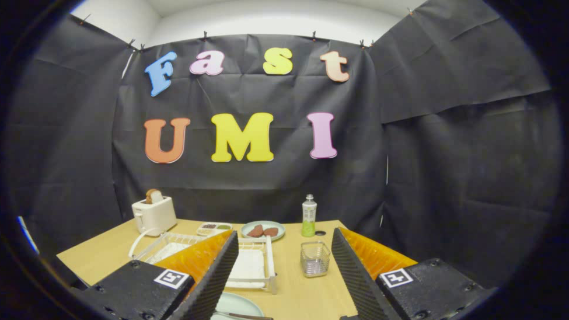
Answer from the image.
Measured point to point, the spot at x=258, y=107 and the small tray at x=213, y=229 are seven hundred ninety-eight millimetres apart.
The camera is separated from the white toaster at x=154, y=214 by six hundred nine millimetres.
Straight-line distance, the white toaster at x=154, y=214 to the green bottle at x=309, y=216: six hundred fifty-nine millimetres.
Looking through the camera, the small tray at x=213, y=229 is about seven hundred eighty-eight millimetres away.
Along the camera's viewing axis, the green bottle at x=309, y=216 is seven hundred fifty-three millimetres out.
The spot at x=135, y=159 is at a depth of nine hundred two millimetres.
